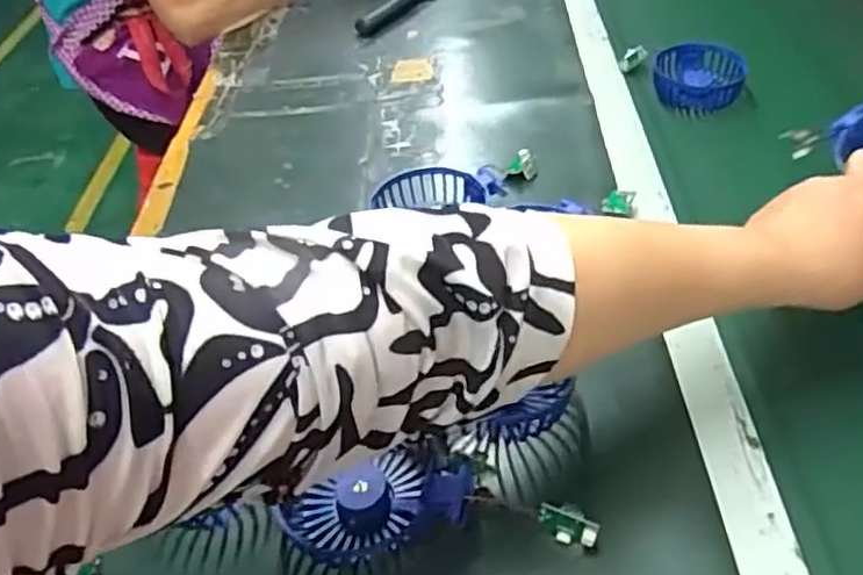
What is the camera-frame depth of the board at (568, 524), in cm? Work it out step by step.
Edges: (537, 517), (599, 533)
True span parallel to the image plane ≈ 3.4 cm
Span in the image = √((599 - 537)² + (533 - 517)²) = 64 px
Focal length ≈ 730 px
Depth = focal length · true span / span in the image = 730 · 3.4 / 64 = 38.8 cm
